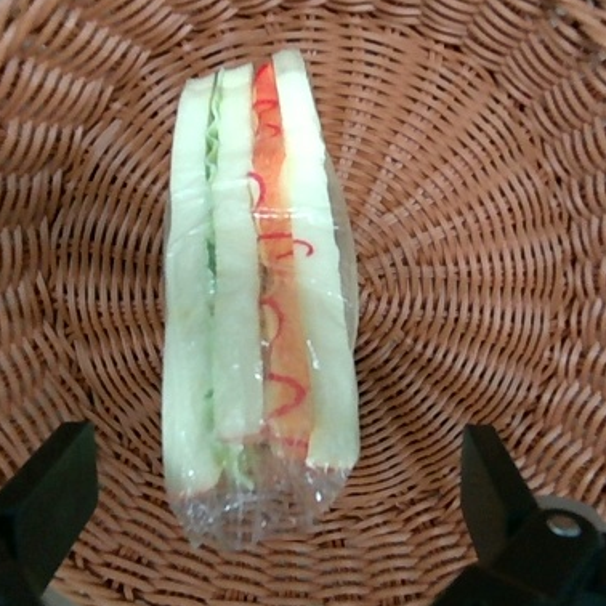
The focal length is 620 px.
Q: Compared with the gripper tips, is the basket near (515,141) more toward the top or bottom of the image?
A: top
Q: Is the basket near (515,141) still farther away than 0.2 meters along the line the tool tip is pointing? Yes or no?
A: no
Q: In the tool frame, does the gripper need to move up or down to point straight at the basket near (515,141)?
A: up
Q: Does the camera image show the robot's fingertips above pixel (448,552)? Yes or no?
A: yes
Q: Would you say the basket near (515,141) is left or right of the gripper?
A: right
